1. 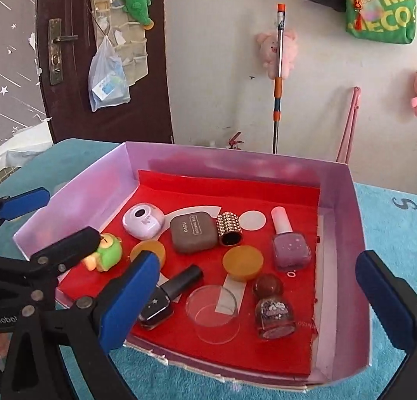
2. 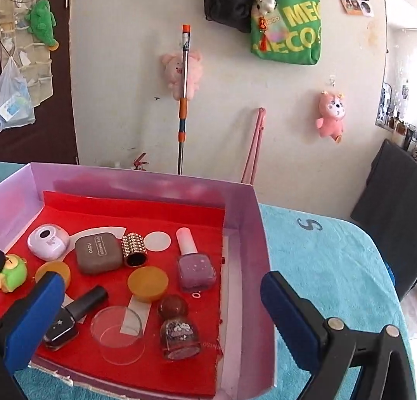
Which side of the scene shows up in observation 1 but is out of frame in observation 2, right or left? left
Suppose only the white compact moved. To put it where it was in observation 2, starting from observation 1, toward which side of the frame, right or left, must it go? left
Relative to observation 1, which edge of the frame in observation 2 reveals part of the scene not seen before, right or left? right
